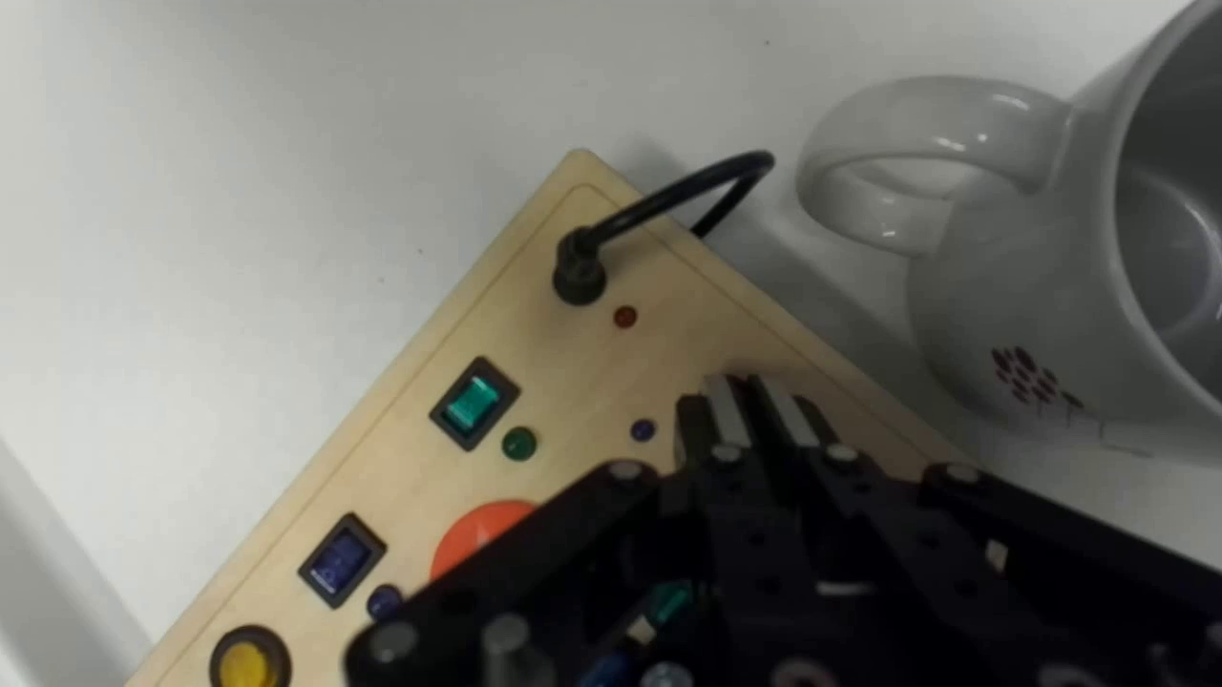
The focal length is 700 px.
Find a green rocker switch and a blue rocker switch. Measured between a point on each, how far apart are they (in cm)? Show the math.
Green rocker switch: pixel (474, 404), depth ≈ 17.5 cm
Blue rocker switch: pixel (341, 561), depth ≈ 17.8 cm
Offset across the image ≈ 5.3 cm
Depth offset = 17.8 − 17.5 = 0.3 cm
Total distance = √(offset across the image² + depth offset²) = √(5.3² + 0.3²) = 5.3 cm
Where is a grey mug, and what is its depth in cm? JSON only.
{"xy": [1032, 286], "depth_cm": 12.1}
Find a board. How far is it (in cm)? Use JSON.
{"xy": [534, 329], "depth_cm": 17.4}
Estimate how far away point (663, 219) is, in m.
0.17
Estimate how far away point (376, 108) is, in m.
0.22
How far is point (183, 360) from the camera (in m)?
0.22
